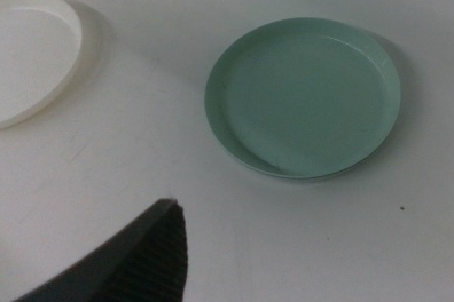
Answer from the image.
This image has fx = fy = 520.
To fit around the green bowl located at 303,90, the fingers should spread 18.5 centimeters.
